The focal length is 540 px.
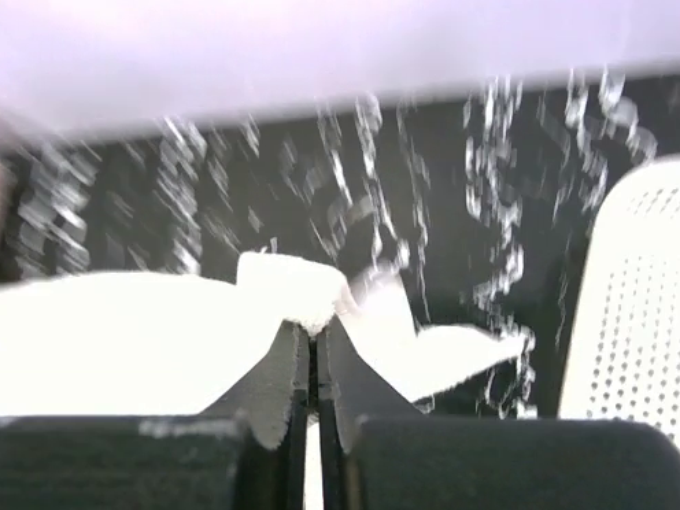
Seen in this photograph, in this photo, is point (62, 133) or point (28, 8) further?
point (62, 133)

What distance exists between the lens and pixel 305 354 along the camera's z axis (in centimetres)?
11.0

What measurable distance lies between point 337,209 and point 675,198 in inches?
12.02

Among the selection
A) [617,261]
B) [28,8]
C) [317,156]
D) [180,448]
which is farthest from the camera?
[317,156]

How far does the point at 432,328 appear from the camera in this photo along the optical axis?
1.674 ft

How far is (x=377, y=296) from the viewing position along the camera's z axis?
528 mm

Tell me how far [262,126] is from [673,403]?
484 mm

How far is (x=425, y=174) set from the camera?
566mm

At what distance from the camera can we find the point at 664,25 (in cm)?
51.7

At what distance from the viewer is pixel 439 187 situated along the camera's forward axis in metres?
0.560

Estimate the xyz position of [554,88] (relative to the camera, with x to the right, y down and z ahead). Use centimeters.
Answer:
(23.1, -18.0, 58.4)

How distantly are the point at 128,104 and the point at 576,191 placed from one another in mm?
481

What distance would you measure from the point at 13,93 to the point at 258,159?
0.268m

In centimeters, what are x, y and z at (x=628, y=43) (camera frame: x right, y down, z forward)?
(28.6, -21.0, 53.9)

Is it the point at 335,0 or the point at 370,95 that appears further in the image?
the point at 370,95

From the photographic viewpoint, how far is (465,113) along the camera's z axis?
1.923 feet

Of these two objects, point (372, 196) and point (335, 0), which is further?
point (372, 196)

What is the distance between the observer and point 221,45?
506 mm

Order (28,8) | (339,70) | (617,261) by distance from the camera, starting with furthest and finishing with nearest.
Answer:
(339,70), (617,261), (28,8)

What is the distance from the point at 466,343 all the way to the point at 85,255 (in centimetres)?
41.3

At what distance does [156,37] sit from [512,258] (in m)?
0.396

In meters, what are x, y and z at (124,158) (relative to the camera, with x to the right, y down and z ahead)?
(-0.253, -0.113, 0.619)

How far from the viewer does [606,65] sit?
0.569 meters
